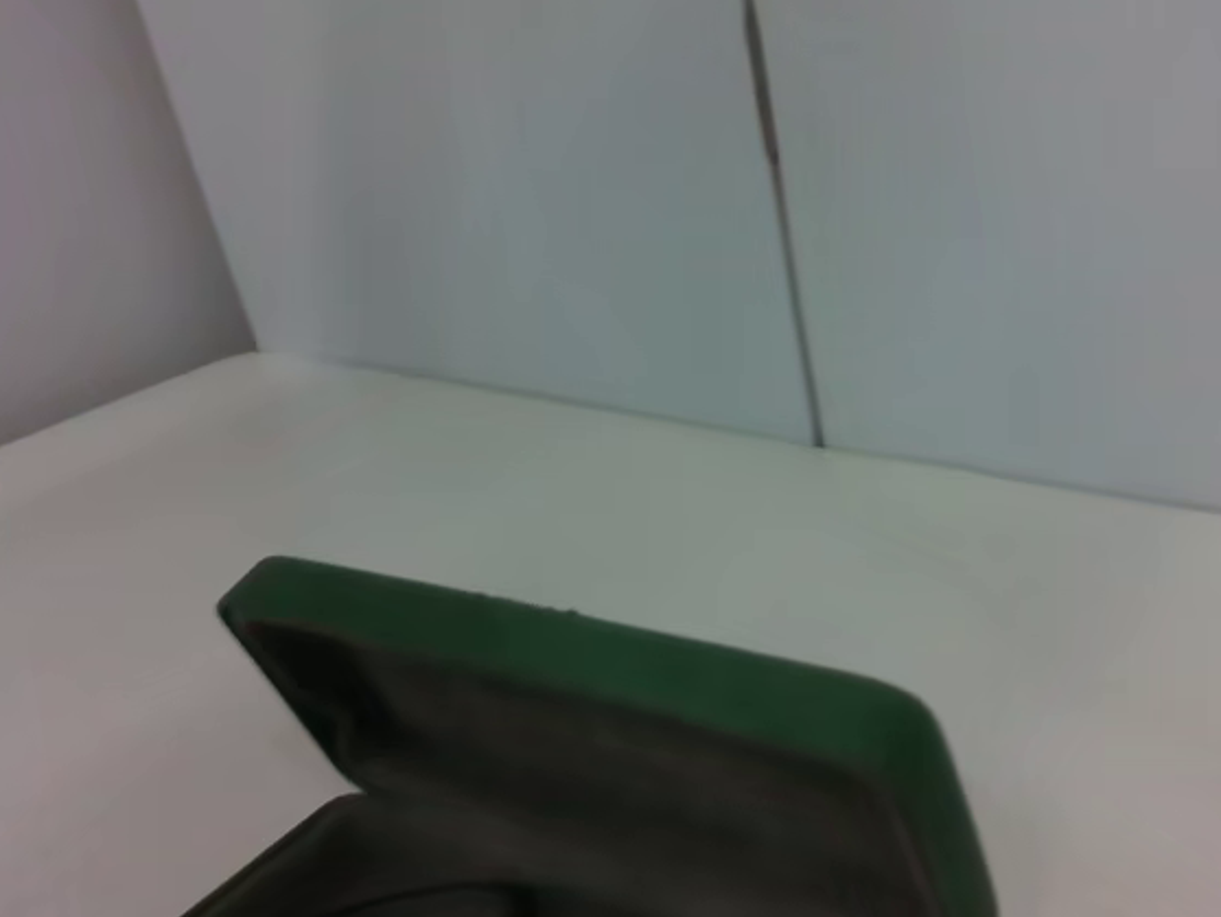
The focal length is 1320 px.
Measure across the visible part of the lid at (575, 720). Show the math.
True size ≈ 15.6 cm
Endpoints: (240, 582), (992, 892)
Apparent size = √((992 − 240)² + (892 − 582)²) = 813 px
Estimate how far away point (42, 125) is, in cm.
61.5
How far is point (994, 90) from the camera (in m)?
0.351
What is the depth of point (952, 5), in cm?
34.8
